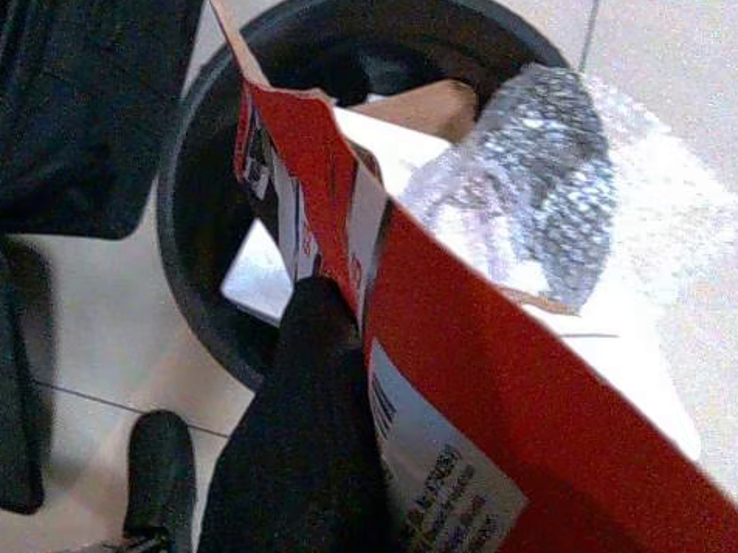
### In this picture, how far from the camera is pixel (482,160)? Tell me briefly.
310 millimeters, roughly.

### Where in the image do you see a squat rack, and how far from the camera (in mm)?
I don't see any squat rack in this image.

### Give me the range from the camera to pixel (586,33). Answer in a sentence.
I'd say 553 millimeters.

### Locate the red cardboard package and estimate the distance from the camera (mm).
(509,420), 57 millimeters

